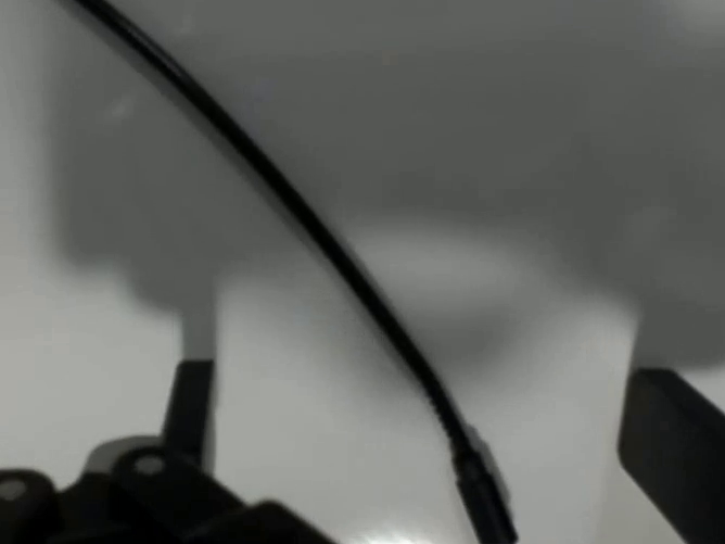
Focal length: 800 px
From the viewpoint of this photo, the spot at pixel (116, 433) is 17 cm away.
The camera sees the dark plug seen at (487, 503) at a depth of 17 cm.
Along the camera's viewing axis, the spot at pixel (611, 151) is 16 cm out.
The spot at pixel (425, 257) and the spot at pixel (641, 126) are 5 cm apart.
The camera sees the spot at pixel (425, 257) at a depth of 16 cm.
